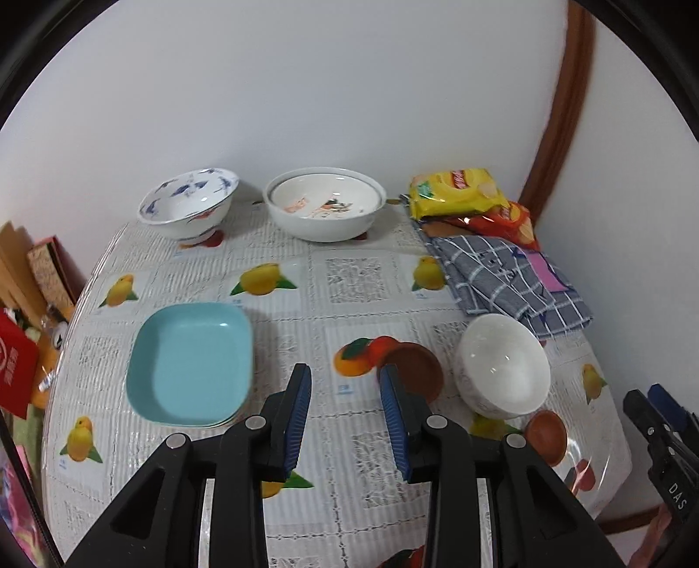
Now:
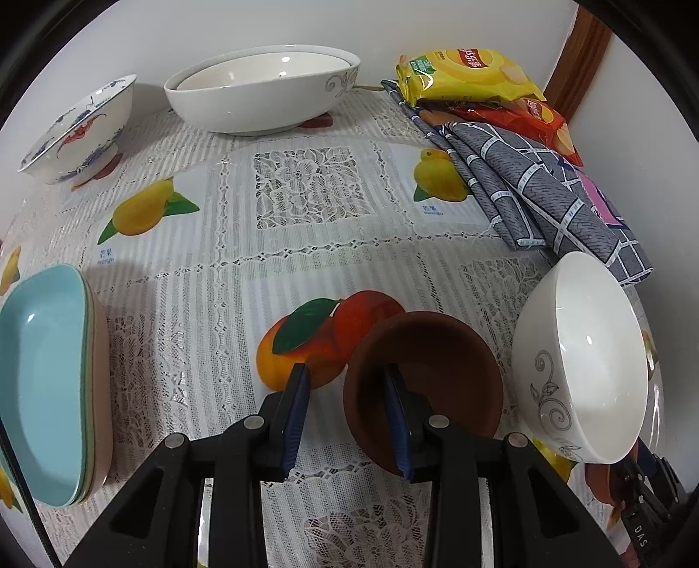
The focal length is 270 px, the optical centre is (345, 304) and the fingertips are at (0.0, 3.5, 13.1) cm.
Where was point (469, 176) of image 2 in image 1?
[446, 274]
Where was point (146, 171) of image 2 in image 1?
[252, 253]
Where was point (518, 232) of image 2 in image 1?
[468, 306]
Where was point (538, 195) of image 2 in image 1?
[479, 285]
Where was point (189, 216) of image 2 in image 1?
[292, 290]
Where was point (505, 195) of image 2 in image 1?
[463, 285]
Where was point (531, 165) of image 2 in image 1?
[478, 267]
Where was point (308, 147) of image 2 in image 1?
[354, 257]
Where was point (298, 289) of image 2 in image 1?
[353, 333]
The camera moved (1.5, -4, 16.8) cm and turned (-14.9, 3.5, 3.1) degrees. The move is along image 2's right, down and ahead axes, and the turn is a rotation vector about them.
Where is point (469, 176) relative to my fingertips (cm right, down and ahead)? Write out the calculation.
In image 1: (446, 274)
Lens distortion: too large to triangulate
Depth by eye ≈ 19.7 cm
Right of the camera ≈ 10.8 cm
Down from the camera ≈ -11.1 cm
Offset = (right, down, depth) - fingertips = (10.8, -11.1, 19.7) - (0.0, 3.5, 13.1) = (10.8, -14.6, 6.6) cm
If I closed now, would that point be between the fingertips? no
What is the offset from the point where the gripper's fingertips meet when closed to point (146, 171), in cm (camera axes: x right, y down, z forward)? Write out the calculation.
In image 1: (252, 253)
Lens distortion: too large to triangulate
Depth by eye ≈ 17.7 cm
Right of the camera ≈ -18.6 cm
Down from the camera ≈ -12.4 cm
Offset = (right, down, depth) - fingertips = (-18.6, -12.4, 17.7) - (0.0, 3.5, 13.1) = (-18.6, -15.9, 4.6) cm
If I closed now, would that point be between the fingertips? no
